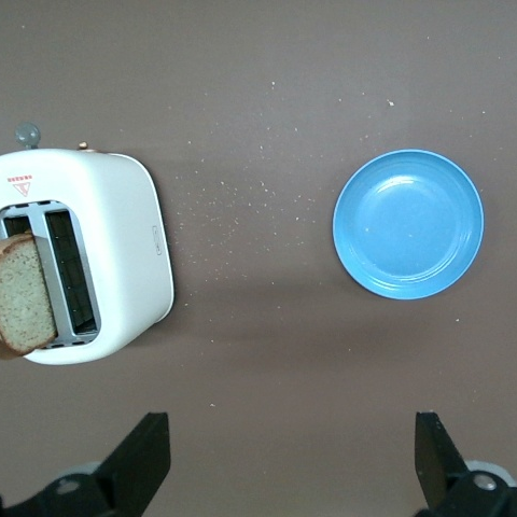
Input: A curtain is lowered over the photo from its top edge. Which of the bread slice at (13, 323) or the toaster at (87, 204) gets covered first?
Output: The toaster
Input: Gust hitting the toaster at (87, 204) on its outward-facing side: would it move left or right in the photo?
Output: Right
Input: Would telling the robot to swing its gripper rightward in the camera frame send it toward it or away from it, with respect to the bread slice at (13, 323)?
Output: Away from it
